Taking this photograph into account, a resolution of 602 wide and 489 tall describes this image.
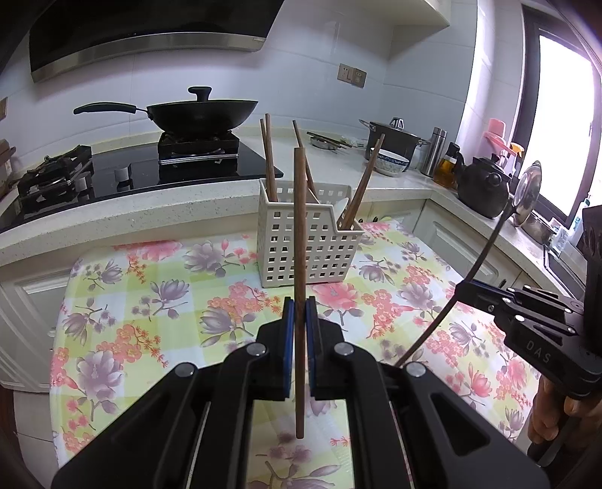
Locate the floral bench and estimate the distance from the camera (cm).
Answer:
(158, 286), 31.3 cm

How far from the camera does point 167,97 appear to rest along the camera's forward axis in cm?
62.2

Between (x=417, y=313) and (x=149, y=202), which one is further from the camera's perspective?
(x=417, y=313)

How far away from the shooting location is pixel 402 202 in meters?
0.693

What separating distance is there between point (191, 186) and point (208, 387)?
40.4cm

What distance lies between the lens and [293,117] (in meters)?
0.930

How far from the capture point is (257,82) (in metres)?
0.758

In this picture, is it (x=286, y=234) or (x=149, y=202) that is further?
(x=149, y=202)

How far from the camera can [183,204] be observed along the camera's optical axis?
13.40 inches

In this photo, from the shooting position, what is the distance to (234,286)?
347 mm

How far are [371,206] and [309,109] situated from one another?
628 mm

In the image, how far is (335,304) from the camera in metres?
0.353

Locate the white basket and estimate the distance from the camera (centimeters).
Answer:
[320,248], 33.4 centimeters

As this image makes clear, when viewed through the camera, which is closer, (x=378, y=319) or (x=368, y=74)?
(x=378, y=319)

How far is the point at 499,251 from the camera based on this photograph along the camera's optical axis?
0.536 metres

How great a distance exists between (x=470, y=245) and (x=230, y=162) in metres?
0.789

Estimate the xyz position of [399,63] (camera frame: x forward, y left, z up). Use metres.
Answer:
(0.859, -0.527, 0.980)

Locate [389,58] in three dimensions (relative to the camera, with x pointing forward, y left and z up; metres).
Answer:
(0.890, -0.497, 1.043)

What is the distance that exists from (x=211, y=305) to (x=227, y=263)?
0.092 metres
